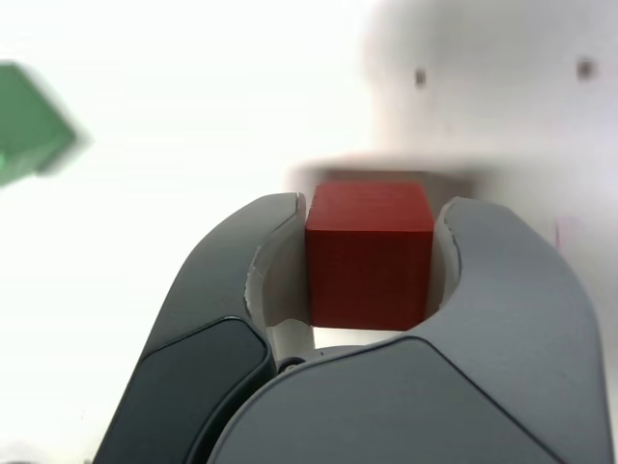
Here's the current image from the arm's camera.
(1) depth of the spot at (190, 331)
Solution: Roughly 74 mm.
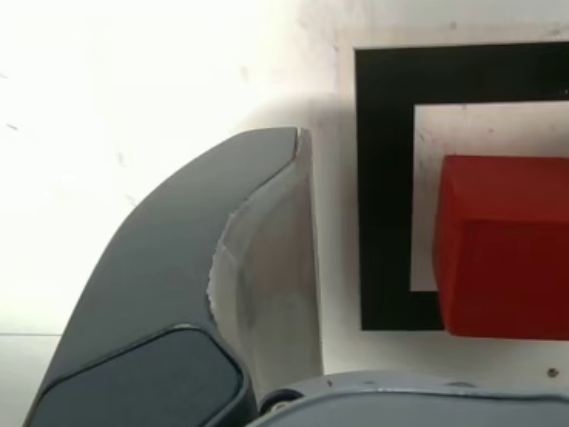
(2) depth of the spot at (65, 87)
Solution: Roughly 190 mm.
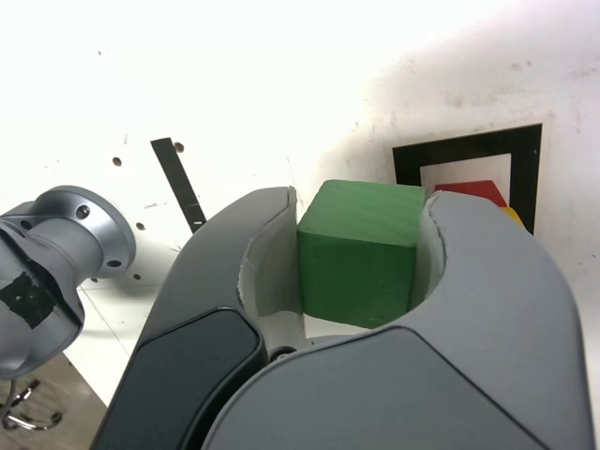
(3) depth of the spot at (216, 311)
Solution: Roughly 74 mm.
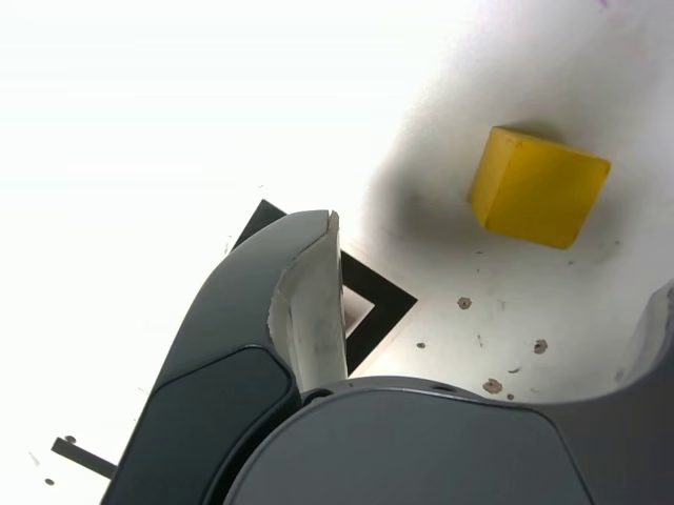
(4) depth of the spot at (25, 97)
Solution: Roughly 217 mm.
